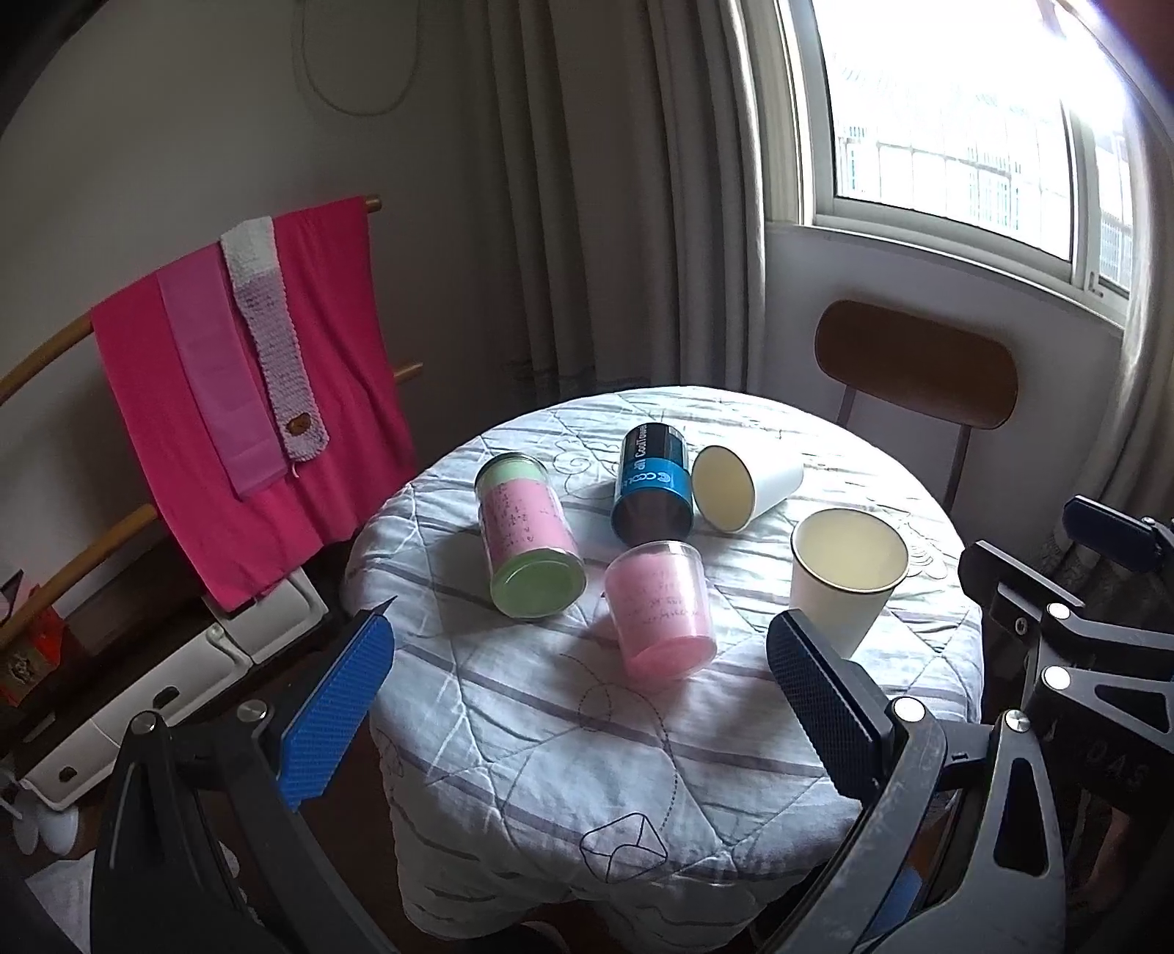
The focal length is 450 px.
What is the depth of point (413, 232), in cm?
119.3
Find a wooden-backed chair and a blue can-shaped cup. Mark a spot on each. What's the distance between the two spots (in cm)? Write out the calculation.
Wooden-backed chair: pixel (918, 366), depth ≈ 66.5 cm
Blue can-shaped cup: pixel (653, 487), depth ≈ 33.3 cm
Offset across the image ≈ 64.1 cm
Depth offset = 66.5 − 33.3 = 33.2 cm
Distance = √(offset across the image² + depth offset²) = √(64.1² + 33.2²) = 72.2 cm
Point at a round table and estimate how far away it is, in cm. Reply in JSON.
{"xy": [646, 742], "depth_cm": 22.6}
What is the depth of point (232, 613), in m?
0.865
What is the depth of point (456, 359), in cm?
145.2
